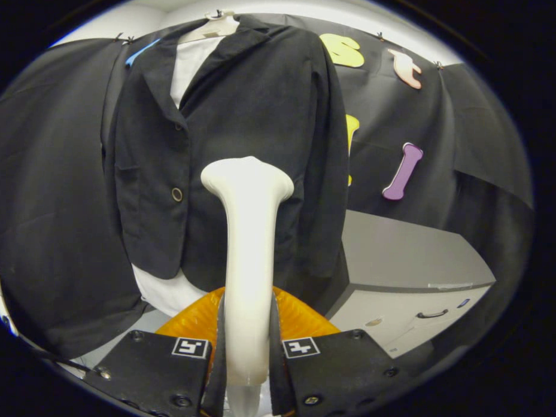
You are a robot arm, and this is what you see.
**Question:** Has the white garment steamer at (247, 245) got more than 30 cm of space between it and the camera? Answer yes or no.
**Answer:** no

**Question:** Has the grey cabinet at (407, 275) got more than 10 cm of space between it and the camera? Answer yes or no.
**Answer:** yes

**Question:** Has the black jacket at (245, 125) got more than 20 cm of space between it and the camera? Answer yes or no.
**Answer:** yes

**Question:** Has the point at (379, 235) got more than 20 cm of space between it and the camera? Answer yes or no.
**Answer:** yes

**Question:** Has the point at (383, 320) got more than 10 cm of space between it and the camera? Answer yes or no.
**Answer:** yes

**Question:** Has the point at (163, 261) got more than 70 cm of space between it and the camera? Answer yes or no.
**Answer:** no

